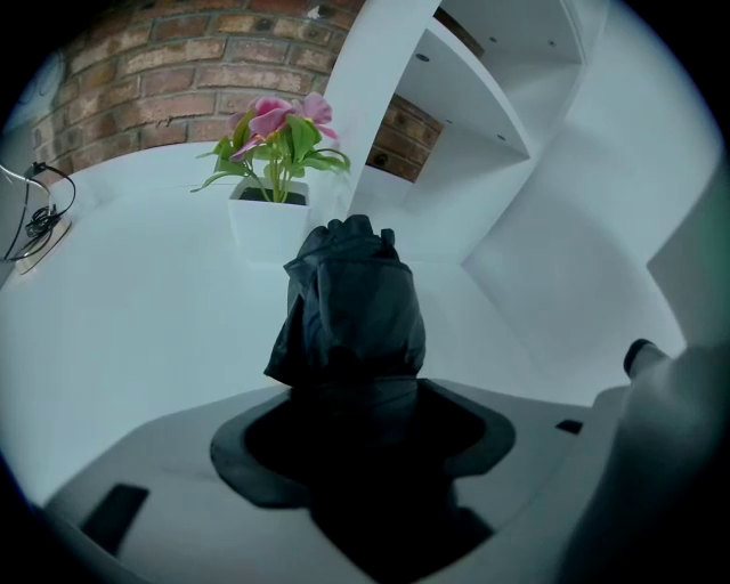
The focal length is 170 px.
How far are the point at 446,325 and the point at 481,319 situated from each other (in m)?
0.103

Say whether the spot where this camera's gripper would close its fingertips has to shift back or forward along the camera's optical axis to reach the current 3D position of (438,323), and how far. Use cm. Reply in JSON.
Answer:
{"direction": "forward", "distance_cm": 9.2}

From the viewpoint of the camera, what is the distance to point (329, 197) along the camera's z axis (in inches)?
5.82

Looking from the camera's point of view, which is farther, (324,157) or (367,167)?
(367,167)

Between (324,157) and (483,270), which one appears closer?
(324,157)

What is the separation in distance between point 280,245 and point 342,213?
6.9 centimetres

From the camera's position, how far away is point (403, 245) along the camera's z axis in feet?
0.903

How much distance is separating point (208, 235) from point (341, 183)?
0.499 ft

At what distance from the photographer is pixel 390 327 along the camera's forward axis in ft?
0.271

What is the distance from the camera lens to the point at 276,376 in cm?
8.8

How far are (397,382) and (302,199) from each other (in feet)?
0.537

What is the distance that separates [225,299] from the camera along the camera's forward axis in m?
0.117

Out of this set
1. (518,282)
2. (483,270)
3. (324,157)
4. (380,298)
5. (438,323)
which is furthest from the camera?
(483,270)

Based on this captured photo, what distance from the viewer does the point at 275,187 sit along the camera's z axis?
0.396 feet

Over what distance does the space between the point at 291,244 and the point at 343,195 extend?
0.219 ft

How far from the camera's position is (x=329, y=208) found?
0.155 metres

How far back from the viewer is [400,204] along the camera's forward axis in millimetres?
404

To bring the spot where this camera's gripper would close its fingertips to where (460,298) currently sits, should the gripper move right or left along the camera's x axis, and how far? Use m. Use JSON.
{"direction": "right", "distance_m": 0.152}

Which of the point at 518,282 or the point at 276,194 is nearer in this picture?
the point at 276,194

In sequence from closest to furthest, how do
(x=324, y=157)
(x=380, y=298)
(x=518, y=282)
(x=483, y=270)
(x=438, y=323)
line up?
(x=380, y=298) → (x=324, y=157) → (x=438, y=323) → (x=518, y=282) → (x=483, y=270)

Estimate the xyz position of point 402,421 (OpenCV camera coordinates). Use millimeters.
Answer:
(20, 64, 74)

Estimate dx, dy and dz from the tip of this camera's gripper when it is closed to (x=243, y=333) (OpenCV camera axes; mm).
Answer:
(-97, -25, 1)

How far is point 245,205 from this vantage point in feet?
0.333

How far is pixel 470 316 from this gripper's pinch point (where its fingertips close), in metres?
0.209

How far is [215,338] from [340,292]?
10.2 centimetres

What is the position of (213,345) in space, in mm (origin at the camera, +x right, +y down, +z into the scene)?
(-106, 35, 96)

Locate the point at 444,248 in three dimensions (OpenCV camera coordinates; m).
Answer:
(0.171, -0.101, 0.335)
